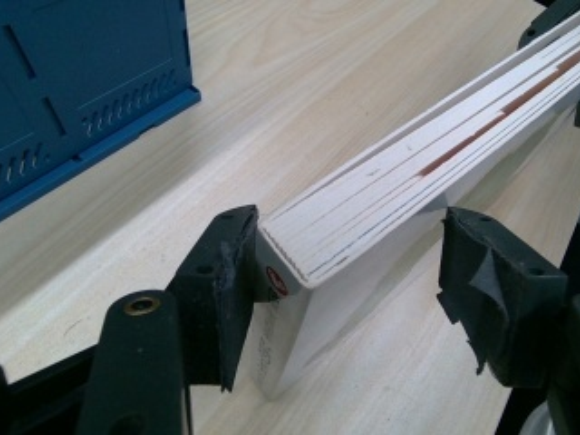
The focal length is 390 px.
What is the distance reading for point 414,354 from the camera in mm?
191

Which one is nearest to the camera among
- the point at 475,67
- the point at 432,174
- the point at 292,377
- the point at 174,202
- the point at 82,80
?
the point at 432,174

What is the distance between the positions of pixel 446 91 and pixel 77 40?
0.25 m

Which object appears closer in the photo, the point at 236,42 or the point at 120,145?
the point at 120,145

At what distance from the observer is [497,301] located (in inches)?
2.92

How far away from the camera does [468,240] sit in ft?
0.28

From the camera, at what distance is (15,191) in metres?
0.20

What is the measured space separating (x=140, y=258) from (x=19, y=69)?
9.5 centimetres

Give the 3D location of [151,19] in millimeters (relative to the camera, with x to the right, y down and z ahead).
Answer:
(-69, -100, 202)

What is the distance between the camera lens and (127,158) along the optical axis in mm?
230

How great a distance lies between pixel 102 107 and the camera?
8.42 inches

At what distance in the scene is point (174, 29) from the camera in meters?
0.22

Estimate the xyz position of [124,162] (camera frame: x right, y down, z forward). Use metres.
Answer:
(-0.093, -0.031, 0.229)

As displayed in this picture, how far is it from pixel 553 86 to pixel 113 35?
192 mm

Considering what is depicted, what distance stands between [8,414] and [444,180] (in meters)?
0.09

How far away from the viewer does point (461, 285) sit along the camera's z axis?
0.09 metres

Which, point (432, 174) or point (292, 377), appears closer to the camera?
point (432, 174)
